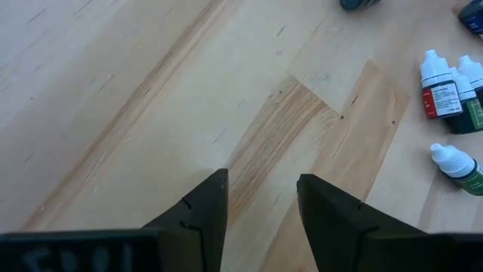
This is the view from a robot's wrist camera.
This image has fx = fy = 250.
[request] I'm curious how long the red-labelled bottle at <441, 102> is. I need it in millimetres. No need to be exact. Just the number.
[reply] 48
